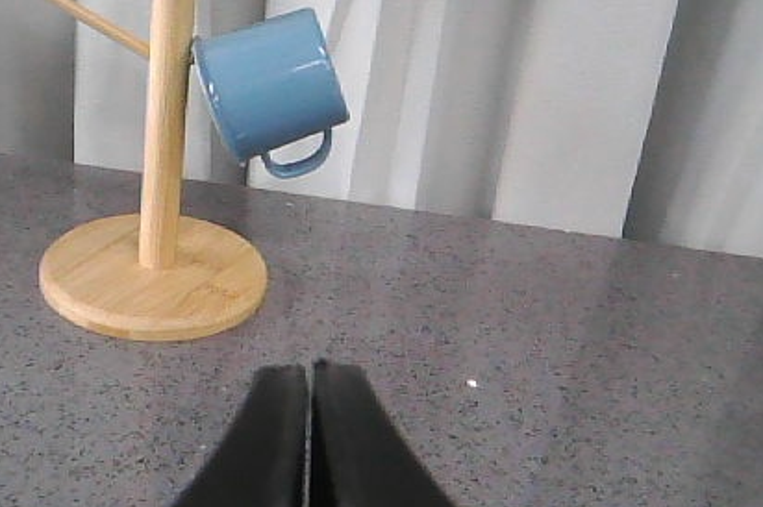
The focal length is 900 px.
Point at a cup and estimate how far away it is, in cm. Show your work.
Position in the image: (267, 74)
Edge pixels: (213, 118), (336, 78)
Span in the image = √((336 - 213)² + (118 - 78)²) = 129 px
Actual span ≈ 6.7 cm
Distance = focal length × actual span / span in the image = 900 × 6.7 / 129 = 46.7 cm
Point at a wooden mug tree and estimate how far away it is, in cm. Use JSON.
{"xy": [156, 274], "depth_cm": 52.5}
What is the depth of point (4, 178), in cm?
64.2
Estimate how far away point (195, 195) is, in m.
0.657
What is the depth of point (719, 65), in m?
0.622
